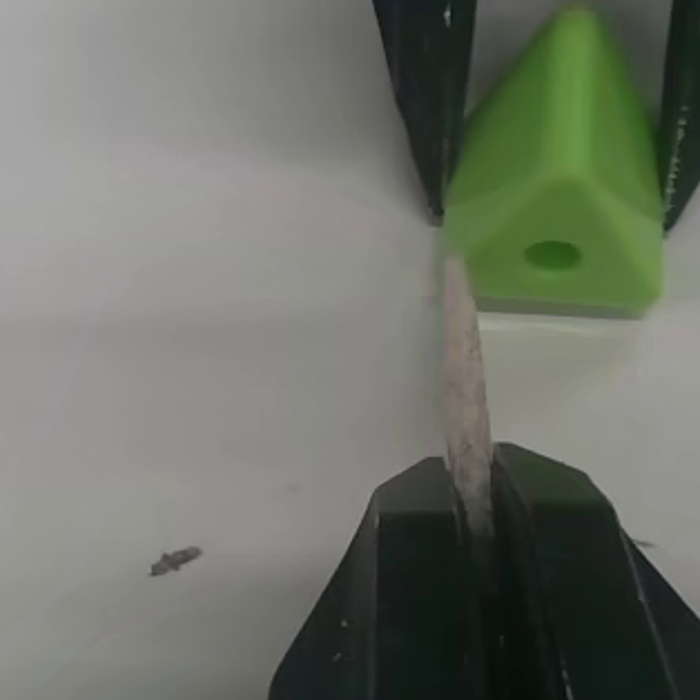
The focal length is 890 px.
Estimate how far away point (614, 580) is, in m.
0.069
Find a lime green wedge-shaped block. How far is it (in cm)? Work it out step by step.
Pixel: (553, 219)
Edges: (550, 308), (562, 11)
Size in pixels = √((562 − 550)² + (308 − 11)²) = 297 px
Physical size ≈ 3.9 cm
Depth = focal length × physical size ÷ size in pixels = 890 × 3.9 ÷ 297 = 11.7 cm
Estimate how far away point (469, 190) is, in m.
0.122
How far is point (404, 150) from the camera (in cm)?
14.0
